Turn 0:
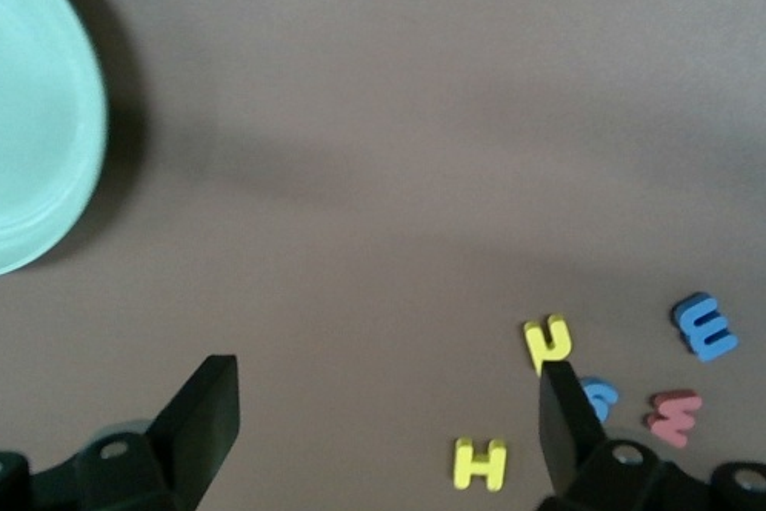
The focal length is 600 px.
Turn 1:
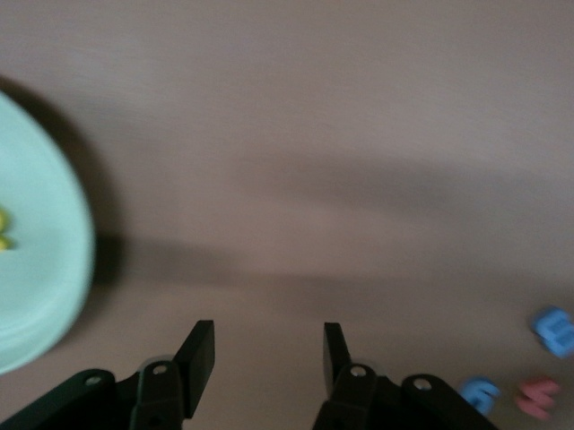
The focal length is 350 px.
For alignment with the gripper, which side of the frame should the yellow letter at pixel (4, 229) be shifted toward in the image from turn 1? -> Right.
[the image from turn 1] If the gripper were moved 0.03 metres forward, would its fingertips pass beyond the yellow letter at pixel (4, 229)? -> No.
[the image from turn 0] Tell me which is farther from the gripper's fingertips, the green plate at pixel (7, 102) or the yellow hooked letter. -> The green plate.
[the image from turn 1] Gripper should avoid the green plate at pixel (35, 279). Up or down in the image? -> Down.
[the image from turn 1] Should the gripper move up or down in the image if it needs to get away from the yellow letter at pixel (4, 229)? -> Down.
